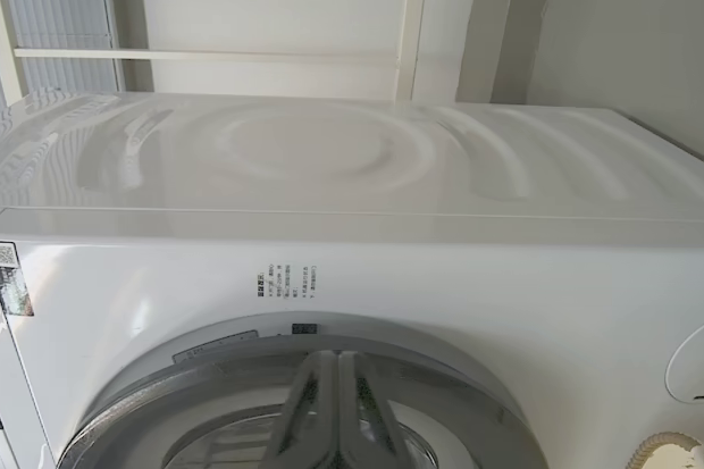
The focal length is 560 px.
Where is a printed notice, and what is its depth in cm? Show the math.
Pixel: (288, 279)
Edge pixels: (256, 281), (317, 281)
Apparent size = 317 - 256 = 61 px
True size: about 4.5 cm
Distance = focal length * true size / apparent size = 560 * 4.5 / 61 = 41.3 cm
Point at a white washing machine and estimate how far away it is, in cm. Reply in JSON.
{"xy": [111, 262], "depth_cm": 39.9}
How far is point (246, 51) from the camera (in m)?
1.069
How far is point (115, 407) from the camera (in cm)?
41.3
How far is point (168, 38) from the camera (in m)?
1.058
